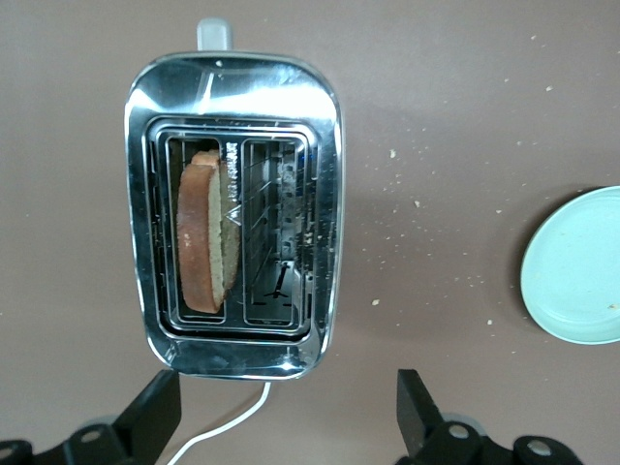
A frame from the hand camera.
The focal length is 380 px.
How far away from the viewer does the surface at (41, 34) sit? About 16 in from the camera.
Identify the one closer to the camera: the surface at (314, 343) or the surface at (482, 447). That would be the surface at (482, 447).
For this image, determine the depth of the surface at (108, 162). 17 in or so.
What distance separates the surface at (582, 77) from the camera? Roughly 16 in from the viewpoint.
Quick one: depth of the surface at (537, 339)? About 19 in.
